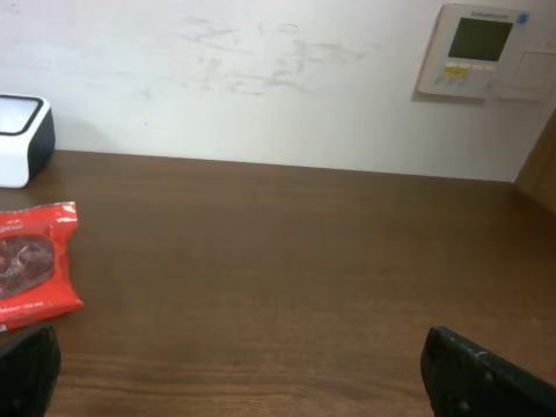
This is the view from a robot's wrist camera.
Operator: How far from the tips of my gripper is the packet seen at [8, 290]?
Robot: about 269 mm
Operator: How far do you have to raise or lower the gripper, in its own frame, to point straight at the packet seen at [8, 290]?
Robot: down by 109 mm
